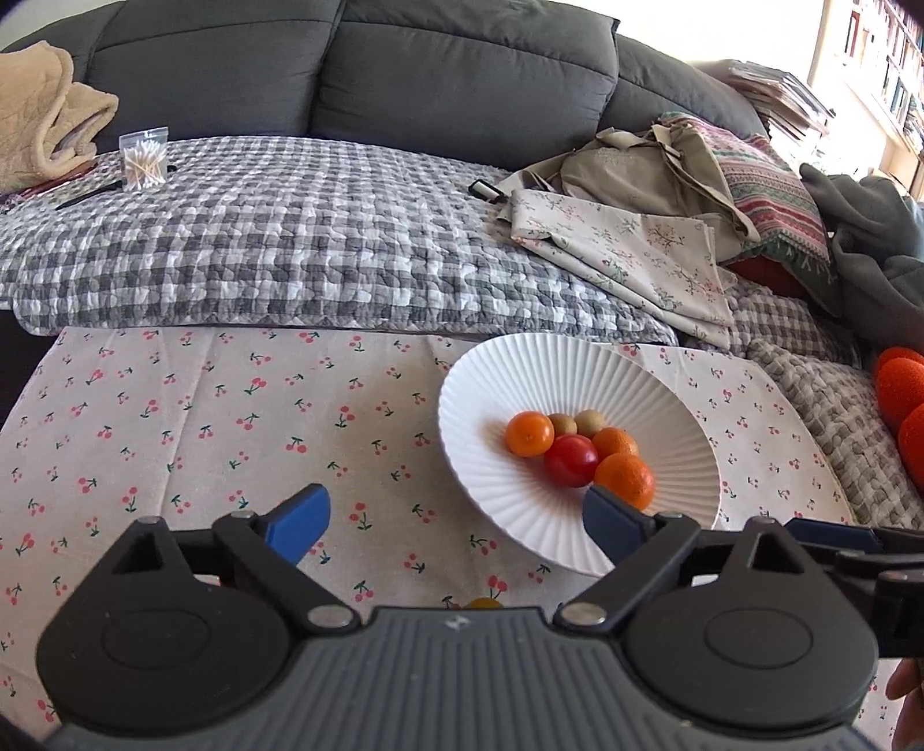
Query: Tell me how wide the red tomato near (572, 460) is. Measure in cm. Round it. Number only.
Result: 4
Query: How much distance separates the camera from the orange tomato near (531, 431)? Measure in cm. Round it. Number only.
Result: 28
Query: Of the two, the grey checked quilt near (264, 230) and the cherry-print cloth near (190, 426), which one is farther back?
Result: grey checked quilt
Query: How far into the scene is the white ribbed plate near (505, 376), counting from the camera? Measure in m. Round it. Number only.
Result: 0.33
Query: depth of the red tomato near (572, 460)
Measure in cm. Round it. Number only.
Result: 28
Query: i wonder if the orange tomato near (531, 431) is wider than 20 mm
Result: yep
